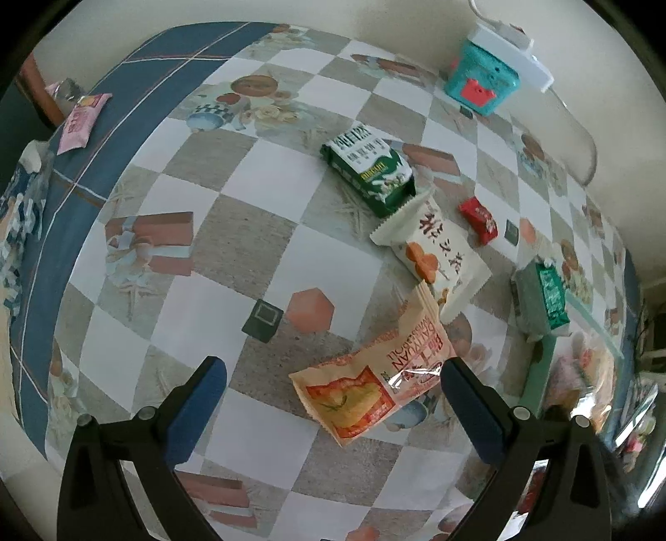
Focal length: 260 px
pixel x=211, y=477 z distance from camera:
13.0 centimetres
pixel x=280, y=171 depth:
18.1 centimetres
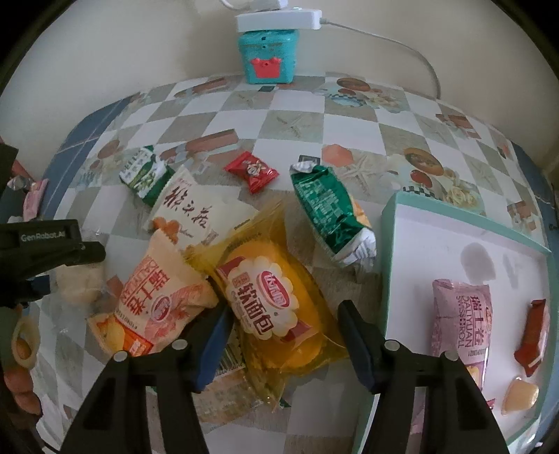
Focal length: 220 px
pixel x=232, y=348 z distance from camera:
10.7 centimetres
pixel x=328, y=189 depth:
10.9 centimetres
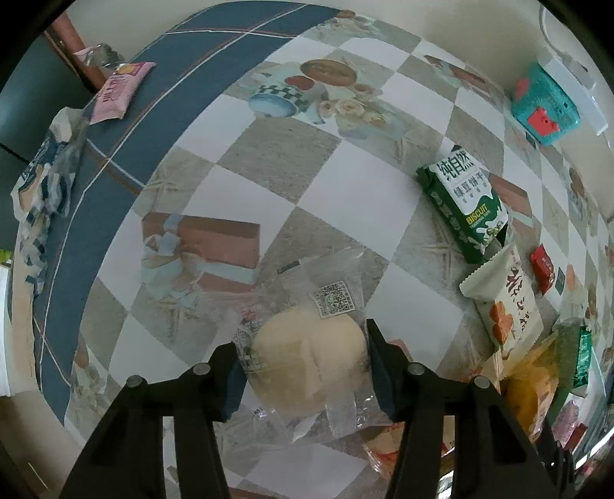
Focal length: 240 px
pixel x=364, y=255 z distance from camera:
13.5 centimetres
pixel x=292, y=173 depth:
14.3 centimetres
